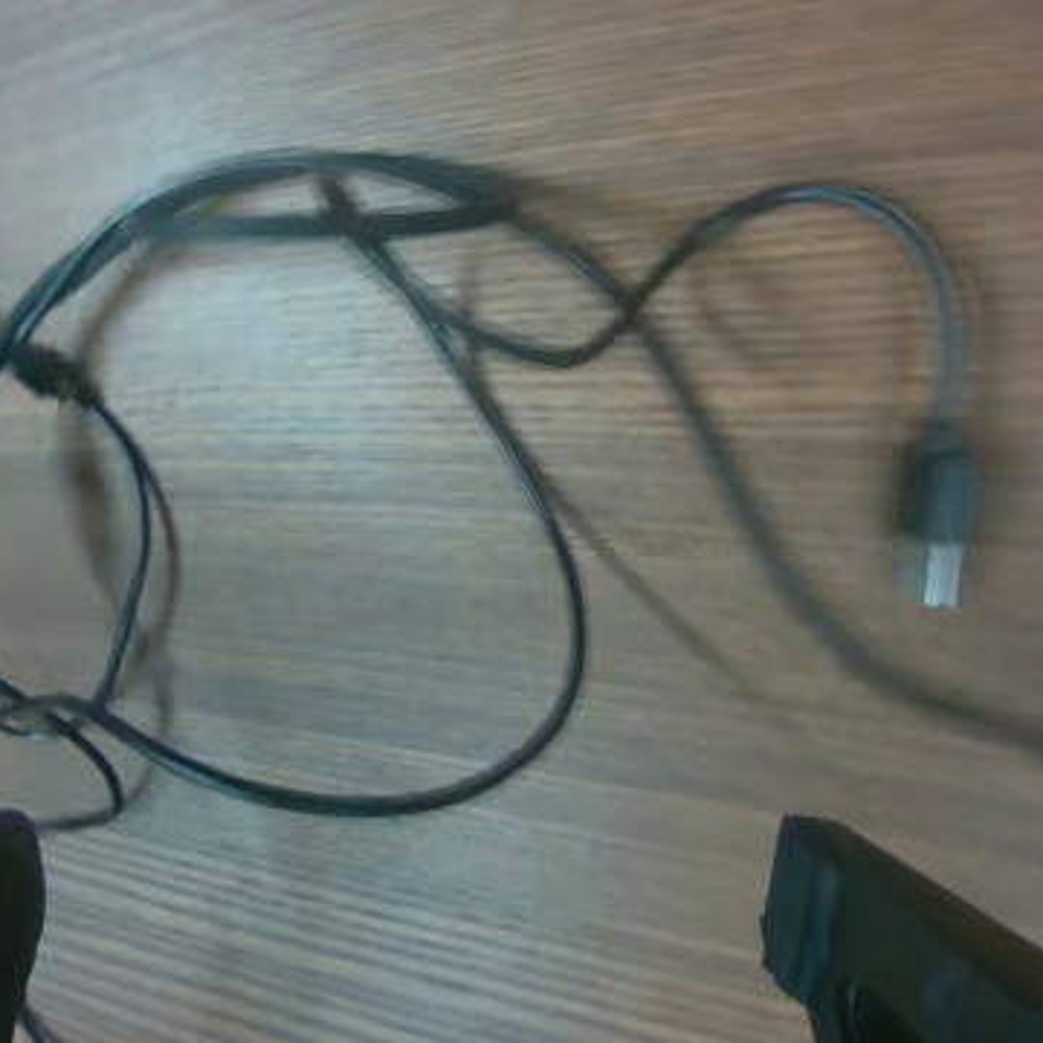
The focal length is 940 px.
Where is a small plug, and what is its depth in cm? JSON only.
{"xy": [940, 482], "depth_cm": 18.0}
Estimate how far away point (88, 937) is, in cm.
31.9
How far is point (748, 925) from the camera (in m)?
0.212
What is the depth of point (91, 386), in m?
0.272
